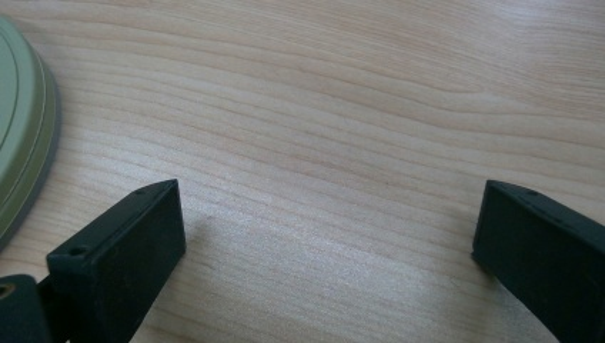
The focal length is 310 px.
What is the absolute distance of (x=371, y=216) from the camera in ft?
0.326

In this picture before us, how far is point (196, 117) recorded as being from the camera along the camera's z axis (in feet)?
0.387

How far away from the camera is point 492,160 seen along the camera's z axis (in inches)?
4.28

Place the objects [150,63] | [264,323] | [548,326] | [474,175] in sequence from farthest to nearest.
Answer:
[150,63]
[474,175]
[264,323]
[548,326]

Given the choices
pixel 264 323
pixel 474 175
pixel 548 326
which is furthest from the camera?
pixel 474 175

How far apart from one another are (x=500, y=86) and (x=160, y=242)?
134mm

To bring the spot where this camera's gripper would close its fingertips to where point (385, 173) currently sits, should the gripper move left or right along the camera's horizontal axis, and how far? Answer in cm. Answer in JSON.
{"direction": "right", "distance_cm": 2.0}

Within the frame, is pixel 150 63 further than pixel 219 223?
Yes

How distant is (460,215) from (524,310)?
0.100ft

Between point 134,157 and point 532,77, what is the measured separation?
159 millimetres

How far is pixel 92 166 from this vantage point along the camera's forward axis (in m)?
0.109

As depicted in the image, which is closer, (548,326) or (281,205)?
(548,326)

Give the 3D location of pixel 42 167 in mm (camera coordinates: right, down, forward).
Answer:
(-88, -1, 104)

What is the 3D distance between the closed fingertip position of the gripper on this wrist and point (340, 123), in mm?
25

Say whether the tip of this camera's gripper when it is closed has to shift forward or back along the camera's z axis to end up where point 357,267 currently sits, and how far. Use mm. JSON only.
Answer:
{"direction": "back", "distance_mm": 20}

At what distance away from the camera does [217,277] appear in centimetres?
9.1

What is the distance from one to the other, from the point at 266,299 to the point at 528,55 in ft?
0.475

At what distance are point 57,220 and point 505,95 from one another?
0.551 ft

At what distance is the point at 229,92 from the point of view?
0.124 m

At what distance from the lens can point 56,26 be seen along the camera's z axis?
14.2 cm

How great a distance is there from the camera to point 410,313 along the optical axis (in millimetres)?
87

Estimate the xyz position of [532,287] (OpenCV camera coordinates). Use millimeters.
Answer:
(50, 25, 66)

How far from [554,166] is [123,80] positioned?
16.7 centimetres

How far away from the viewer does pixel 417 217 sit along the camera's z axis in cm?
9.9

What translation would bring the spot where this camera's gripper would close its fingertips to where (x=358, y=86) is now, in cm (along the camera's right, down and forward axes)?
(1.4, -4.0, 1.2)

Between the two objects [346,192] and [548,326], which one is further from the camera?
[346,192]

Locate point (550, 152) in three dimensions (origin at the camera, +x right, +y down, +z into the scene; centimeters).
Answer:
(8.9, -0.7, 11.0)
